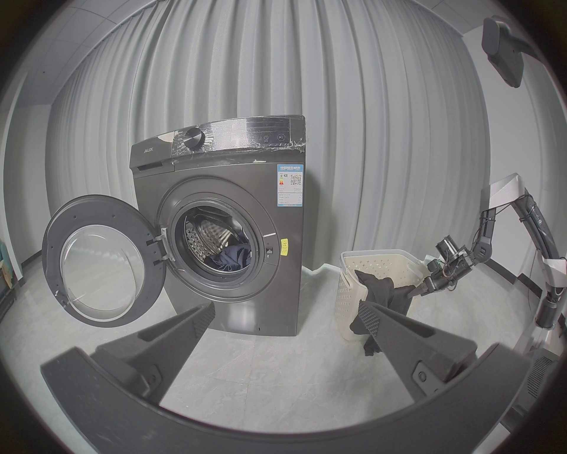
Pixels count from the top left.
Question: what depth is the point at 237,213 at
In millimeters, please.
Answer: 425 mm

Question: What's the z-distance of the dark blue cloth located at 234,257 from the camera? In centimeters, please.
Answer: 67.3 cm

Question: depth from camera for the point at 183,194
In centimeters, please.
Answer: 41.8 cm

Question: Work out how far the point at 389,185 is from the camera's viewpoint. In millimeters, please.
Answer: 938 mm

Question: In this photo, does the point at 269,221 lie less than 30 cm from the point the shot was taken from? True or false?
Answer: False

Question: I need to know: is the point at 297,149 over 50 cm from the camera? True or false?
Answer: False

